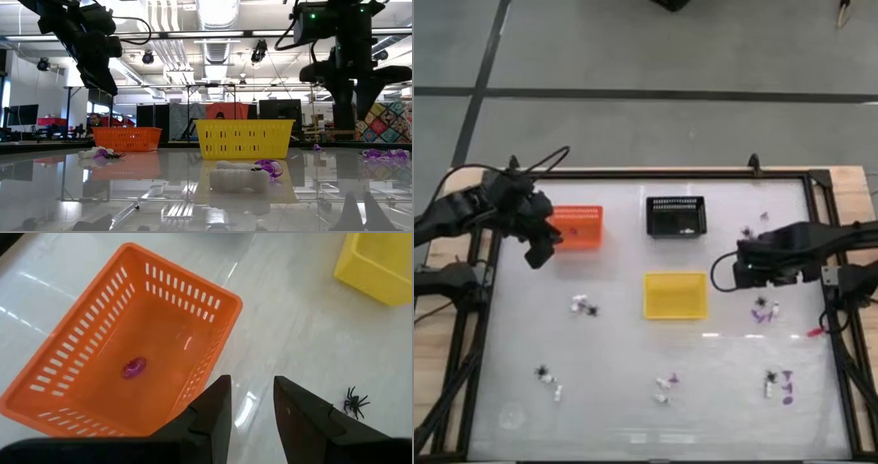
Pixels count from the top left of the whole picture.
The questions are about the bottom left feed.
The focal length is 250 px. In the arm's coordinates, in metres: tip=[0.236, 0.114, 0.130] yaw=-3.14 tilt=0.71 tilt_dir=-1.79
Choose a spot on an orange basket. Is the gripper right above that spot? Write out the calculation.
Orange basket: pixel (55, 383)
Going straight down, the gripper lands at: (217, 409)
Offset right in the image ≈ -0.126 m
Offset up in the image ≈ 0.013 m
Image right, in the arm's axes = (cos(yaw), sin(yaw)) = (cos(-3.14), sin(-3.14)) = (-1.000, -0.002)
Image up, in the arm's axes = (-sin(yaw), cos(yaw)) = (0.002, -1.000)
Move = offset right × image right + offset up × image up = -0.126 × (-1.000, -0.002) + 0.013 × (0.002, -1.000) = (0.126, -0.013) m
Goal = tip + move = (0.236, 0.114) + (0.126, -0.013) = (0.362, 0.101) m
Length of the move = √(0.126² + (-0.013)²) = 0.127 m
Lined up (within 0.02 m)? 0.127 ≥ 0.02, so no
